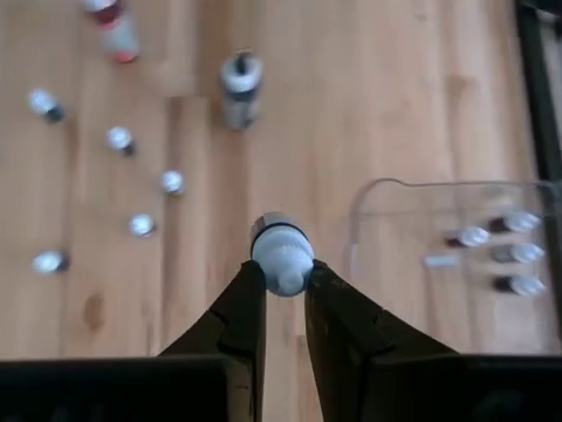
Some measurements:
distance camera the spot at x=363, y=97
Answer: Depth: 428 millimeters.
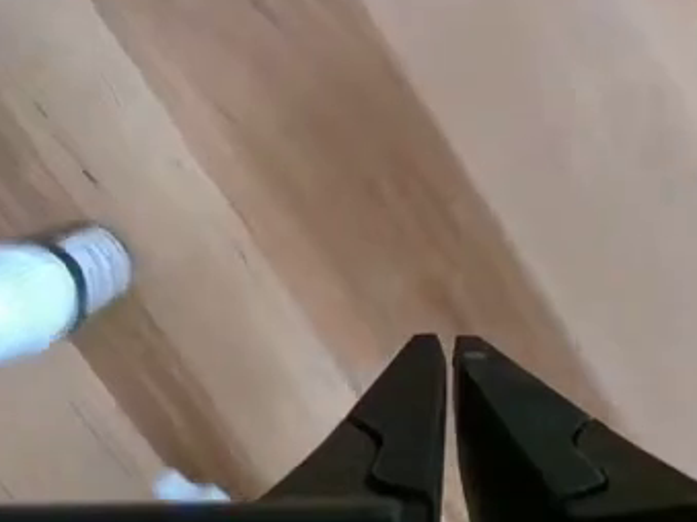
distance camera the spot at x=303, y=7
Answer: Depth: 128 millimeters.
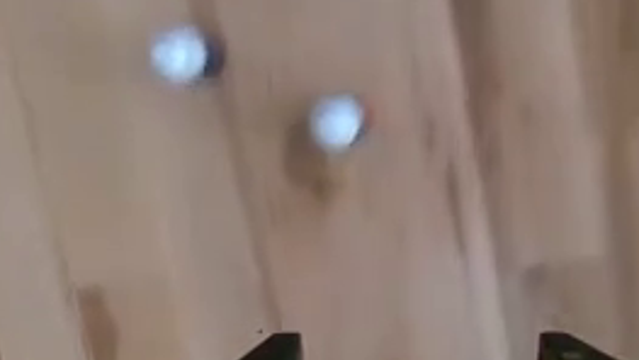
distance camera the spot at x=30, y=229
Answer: Depth: 340 millimeters.
